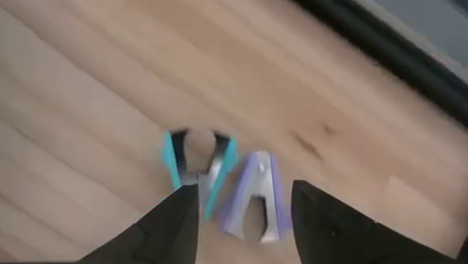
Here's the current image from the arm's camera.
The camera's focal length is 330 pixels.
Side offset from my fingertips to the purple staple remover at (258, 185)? 0.016 m right
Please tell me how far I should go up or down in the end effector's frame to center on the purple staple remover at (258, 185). 0.046 m down
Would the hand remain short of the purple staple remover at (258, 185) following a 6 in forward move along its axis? No
